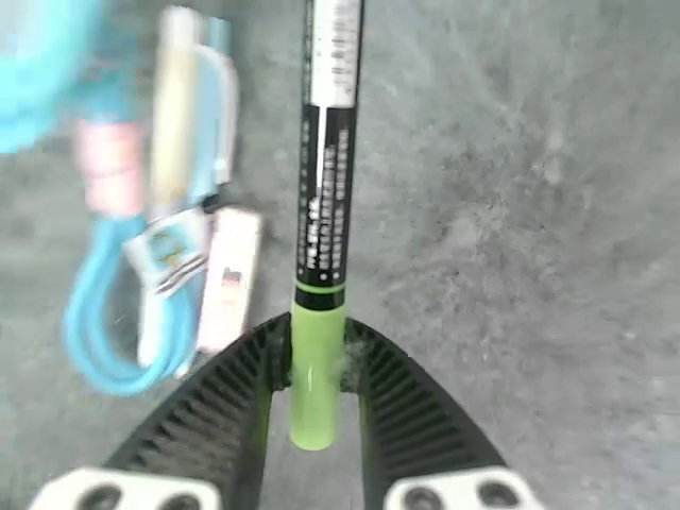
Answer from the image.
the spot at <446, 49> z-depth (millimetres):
193
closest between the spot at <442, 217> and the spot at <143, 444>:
spot at <143, 444>
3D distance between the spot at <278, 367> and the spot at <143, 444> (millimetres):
39
